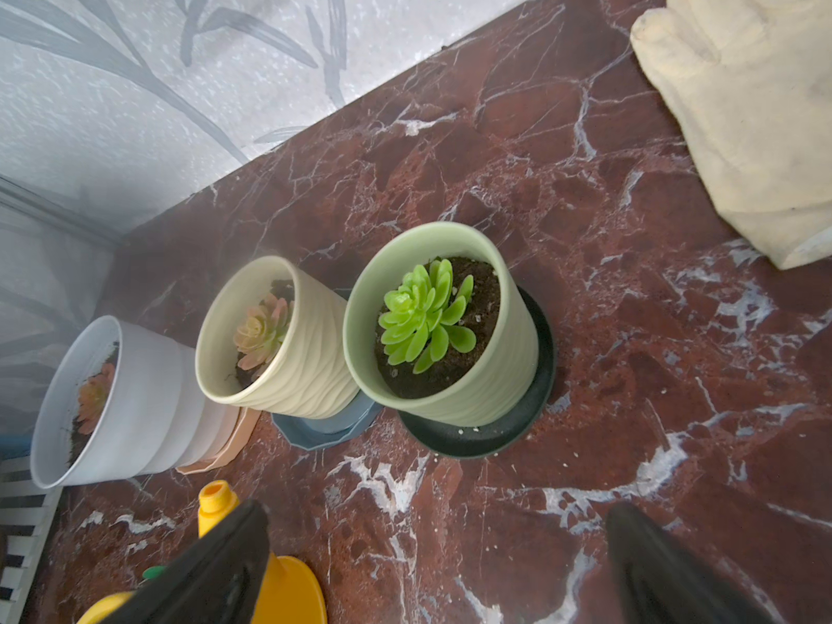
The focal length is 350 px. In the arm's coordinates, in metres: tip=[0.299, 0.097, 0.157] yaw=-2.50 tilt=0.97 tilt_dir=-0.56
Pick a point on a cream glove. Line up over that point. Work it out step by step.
Cream glove: at (802, 89)
Where the gripper would land: (549, 498)
Offset right in the image: about 0.186 m
Offset up in the image: about 0.224 m
Image right, in the arm's axes = (cos(yaw), sin(yaw)) = (cos(-2.50), sin(-2.50)) = (-0.801, -0.598)
Image up, in the arm's axes = (-sin(yaw), cos(yaw)) = (0.598, -0.801)
Move = offset right * image right + offset up * image up = 0.186 * (-0.801, -0.598) + 0.224 * (0.598, -0.801) = (-0.015, -0.291) m
New position = tip + move = (0.299, 0.097) + (-0.015, -0.291) = (0.284, -0.194) m
Distance to move = sqrt((-0.015)^2 + (-0.291)^2) = 0.291 m
Already lined up (within 0.02 m)? 0.291 >= 0.02, so no
